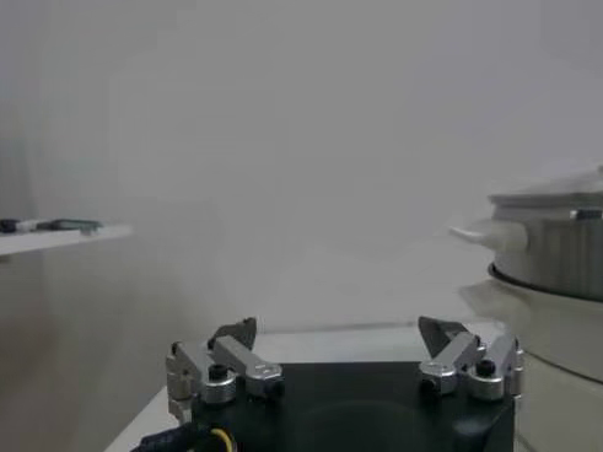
**Question:** Which sits in front relative to the camera, point (550, 111) or point (497, 204)?
**Answer:** It's point (497, 204).

**Question:** What's the distance from my viewpoint to point (439, 122)?
**Answer:** Close to 681 mm.

**Question:** In this picture, how far from the camera is point (447, 245)?
**Answer:** About 691 mm.

